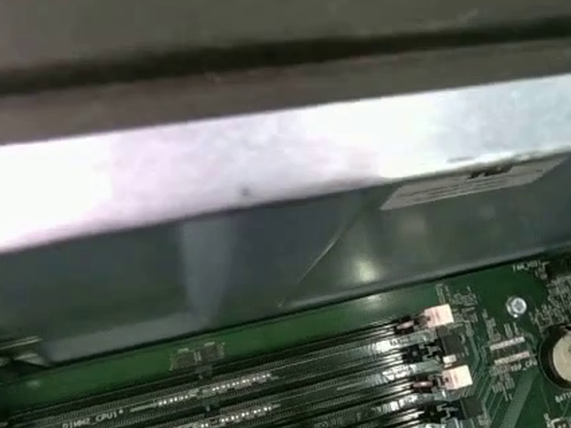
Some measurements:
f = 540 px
Query: Depth of pixel (x=59, y=34) from the viewer? Answer in mm. Digits only.
Result: 35
Query: Depth of pixel (x=257, y=275) from the viewer? Answer in mm. Digits only.
Result: 118
Query: Depth of pixel (x=487, y=309) from the viewer? Answer in mm. Digits only.
Result: 195
